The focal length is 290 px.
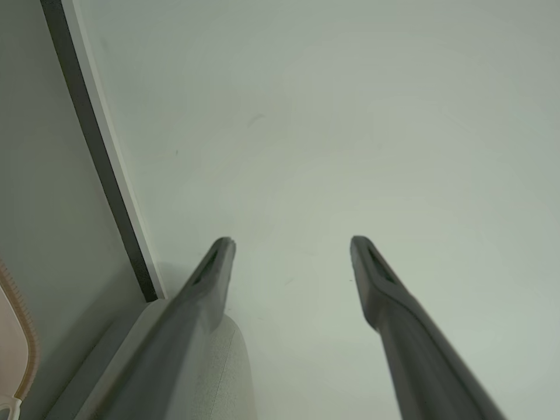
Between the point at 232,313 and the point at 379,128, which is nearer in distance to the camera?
the point at 379,128

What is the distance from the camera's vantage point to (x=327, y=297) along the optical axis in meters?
0.783

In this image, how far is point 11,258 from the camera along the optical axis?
1.530 feet

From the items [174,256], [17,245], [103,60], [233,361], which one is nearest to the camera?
[17,245]

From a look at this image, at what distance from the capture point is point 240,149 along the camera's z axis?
0.600 m

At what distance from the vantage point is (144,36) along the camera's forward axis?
0.515m

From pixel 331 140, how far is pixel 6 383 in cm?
60.9

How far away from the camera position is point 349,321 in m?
0.824

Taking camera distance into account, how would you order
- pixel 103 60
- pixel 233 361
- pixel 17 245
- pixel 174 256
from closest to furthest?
pixel 17 245 → pixel 103 60 → pixel 233 361 → pixel 174 256

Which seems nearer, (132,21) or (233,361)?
(132,21)

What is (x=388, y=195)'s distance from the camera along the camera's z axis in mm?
614

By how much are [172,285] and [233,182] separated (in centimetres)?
39.5

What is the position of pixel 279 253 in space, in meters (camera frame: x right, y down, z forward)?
(-0.003, 0.110, 0.725)

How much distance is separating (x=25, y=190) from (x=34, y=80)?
0.192m

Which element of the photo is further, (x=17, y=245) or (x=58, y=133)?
(x=58, y=133)

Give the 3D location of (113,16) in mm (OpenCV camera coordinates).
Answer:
(-291, -338, 504)

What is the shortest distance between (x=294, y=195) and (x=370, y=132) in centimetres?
20.2

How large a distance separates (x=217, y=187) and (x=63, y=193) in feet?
0.993

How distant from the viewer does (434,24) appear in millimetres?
459

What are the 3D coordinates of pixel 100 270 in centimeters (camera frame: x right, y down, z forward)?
(-42.9, 14.4, 67.8)

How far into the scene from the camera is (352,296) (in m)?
0.774

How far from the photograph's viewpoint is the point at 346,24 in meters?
0.475

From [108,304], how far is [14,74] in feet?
1.704
